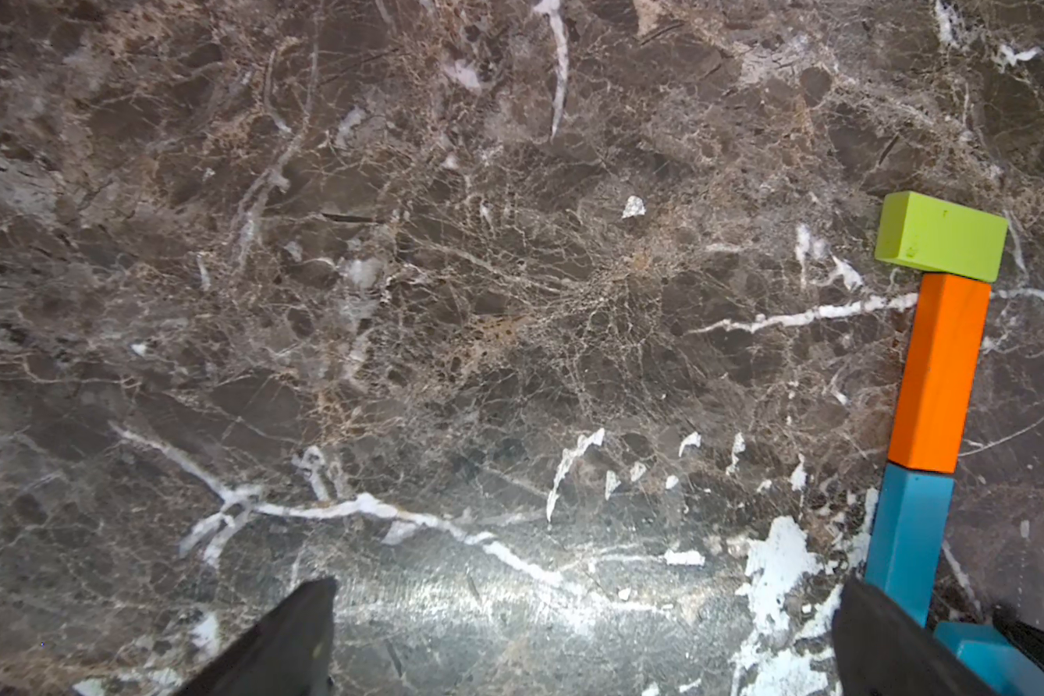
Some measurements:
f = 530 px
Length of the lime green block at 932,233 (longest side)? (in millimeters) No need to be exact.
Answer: In real life, the lime green block at 932,233 is about 63 millimeters long.
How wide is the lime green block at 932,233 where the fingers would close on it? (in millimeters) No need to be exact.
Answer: The physical width of the lime green block at 932,233 comes out to 31 millimeters.
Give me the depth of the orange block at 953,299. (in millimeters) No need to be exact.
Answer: The orange block at 953,299 appears at a camera distance of 252 millimeters.
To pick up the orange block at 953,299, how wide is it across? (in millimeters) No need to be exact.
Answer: The orange block at 953,299 has a width of 33 millimeters.
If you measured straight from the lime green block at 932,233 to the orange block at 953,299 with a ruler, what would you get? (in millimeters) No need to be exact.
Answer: A string stretched from the lime green block at 932,233 to the orange block at 953,299 would measure 32 millimeters.
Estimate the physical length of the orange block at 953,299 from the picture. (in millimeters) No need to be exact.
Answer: The overall length of the orange block at 953,299 works out to 90 millimeters.
